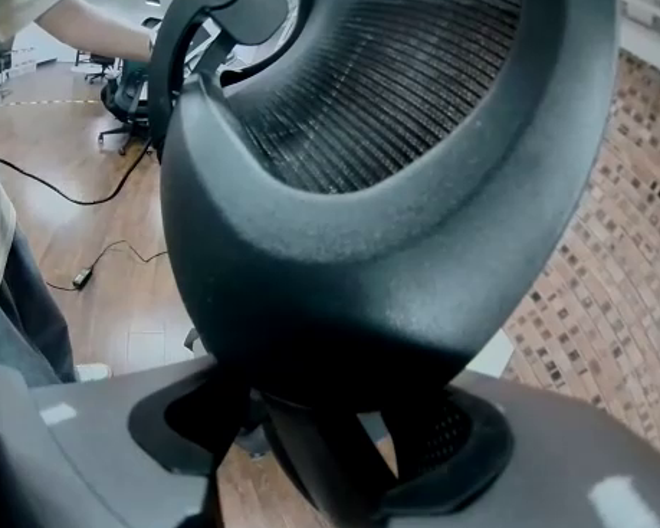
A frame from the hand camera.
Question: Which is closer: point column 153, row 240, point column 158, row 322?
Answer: point column 158, row 322

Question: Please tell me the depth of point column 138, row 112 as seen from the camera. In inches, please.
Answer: roughly 51 in

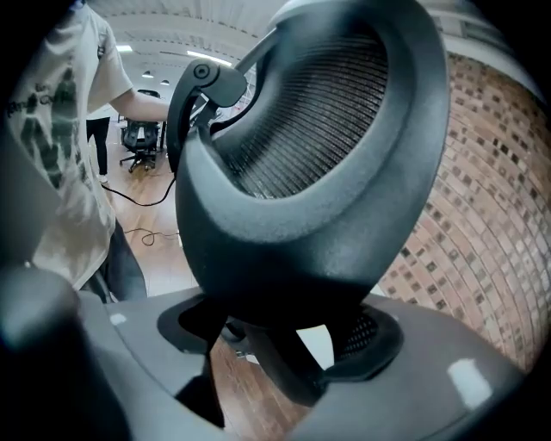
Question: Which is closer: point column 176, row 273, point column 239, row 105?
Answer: point column 176, row 273

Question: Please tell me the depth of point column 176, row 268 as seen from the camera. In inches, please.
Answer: roughly 34 in

